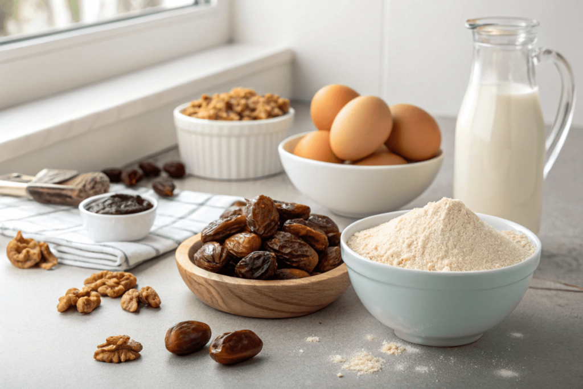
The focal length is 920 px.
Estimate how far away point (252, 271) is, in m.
0.648
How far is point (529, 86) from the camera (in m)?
0.759
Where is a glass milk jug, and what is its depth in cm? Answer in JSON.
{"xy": [508, 122], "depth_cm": 75.2}
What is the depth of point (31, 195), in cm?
85.7
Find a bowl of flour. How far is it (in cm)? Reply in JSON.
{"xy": [439, 270], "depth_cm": 59.3}
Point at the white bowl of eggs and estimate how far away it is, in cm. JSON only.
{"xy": [363, 154], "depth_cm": 81.9}
